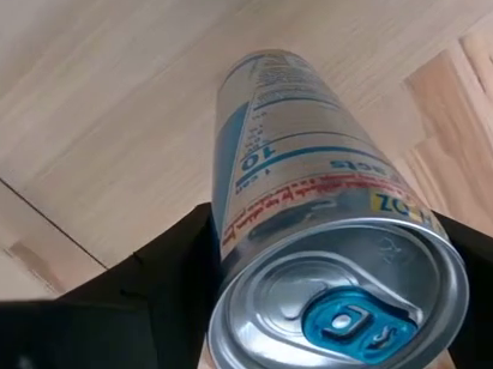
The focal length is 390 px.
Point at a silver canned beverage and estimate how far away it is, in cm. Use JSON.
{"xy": [344, 298], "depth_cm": 7.3}
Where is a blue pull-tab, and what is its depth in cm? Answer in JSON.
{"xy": [355, 326], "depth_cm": 7.7}
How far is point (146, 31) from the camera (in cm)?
20.2
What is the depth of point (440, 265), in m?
0.075
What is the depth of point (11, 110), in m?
0.212
